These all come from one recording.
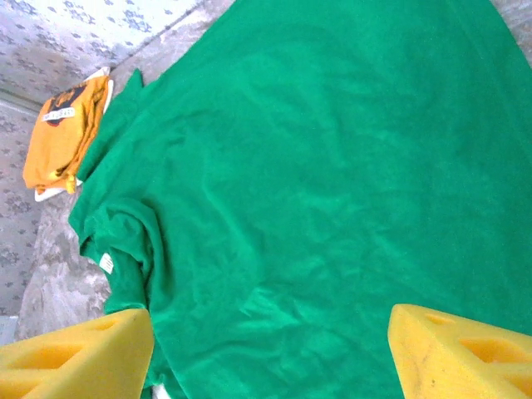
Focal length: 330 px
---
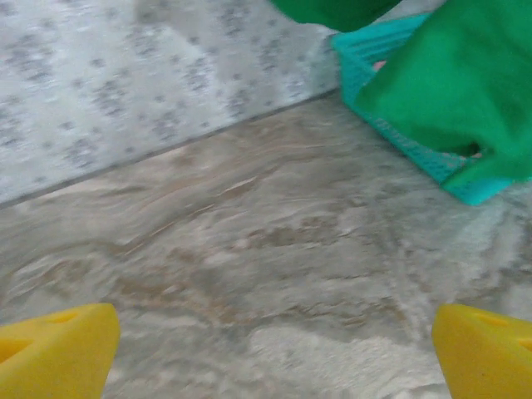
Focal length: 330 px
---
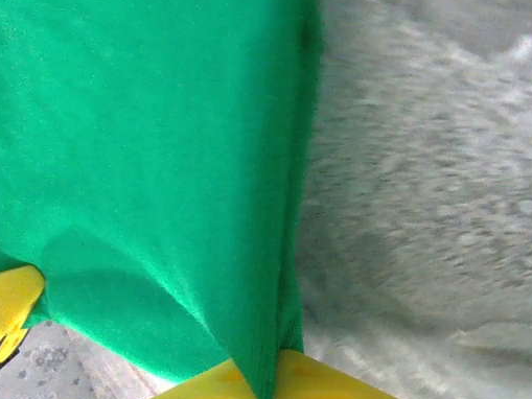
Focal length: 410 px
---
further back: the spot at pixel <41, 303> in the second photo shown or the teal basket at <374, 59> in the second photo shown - The teal basket at <374, 59> in the second photo shown.
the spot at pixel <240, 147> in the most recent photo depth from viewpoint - 10.0 centimeters.
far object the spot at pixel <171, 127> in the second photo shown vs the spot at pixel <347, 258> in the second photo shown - The spot at pixel <171, 127> in the second photo shown.
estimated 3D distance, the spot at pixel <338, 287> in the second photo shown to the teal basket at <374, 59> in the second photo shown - 41.1 centimeters.
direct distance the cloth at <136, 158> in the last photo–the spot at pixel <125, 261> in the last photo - 5.1 centimeters.
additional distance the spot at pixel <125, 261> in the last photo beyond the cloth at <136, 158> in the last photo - 2.9 centimeters.
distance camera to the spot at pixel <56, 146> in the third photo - 17.9 centimeters.
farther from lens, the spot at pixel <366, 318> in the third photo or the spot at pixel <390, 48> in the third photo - The spot at pixel <366, 318> in the third photo.
